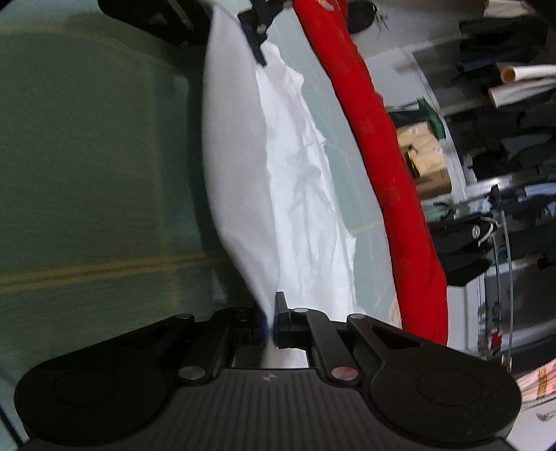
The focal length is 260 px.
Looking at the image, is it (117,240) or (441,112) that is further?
(441,112)

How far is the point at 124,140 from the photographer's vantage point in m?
0.12

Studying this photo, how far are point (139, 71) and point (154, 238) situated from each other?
112 millimetres

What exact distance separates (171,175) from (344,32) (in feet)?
2.98

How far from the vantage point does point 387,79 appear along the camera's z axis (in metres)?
1.89

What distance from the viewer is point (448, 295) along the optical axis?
72.11 inches

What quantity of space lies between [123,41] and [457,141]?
95.02 inches

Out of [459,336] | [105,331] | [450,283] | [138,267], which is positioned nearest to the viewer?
[105,331]

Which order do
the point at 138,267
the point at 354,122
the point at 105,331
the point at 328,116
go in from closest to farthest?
the point at 105,331
the point at 138,267
the point at 328,116
the point at 354,122

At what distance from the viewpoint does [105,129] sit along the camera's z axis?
0.11 metres

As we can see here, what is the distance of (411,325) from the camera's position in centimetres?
60.9

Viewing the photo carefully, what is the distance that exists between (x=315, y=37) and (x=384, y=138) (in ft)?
1.19

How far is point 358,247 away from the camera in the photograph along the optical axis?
0.41 meters

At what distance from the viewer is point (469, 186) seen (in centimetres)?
170.8

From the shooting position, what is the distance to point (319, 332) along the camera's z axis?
0.08 m

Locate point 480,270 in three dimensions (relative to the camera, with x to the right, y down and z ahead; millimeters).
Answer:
(1483, 216, 1418)

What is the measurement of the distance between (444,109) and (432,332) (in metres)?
2.06

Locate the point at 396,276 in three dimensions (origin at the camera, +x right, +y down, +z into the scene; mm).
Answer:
(323, 96, 623)

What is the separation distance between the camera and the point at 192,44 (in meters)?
0.17

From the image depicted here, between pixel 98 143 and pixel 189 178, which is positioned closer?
pixel 98 143

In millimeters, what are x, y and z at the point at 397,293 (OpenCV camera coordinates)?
(331, 142, 627)

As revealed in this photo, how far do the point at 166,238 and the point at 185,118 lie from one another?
8.6 cm

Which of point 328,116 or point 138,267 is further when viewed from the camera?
point 328,116
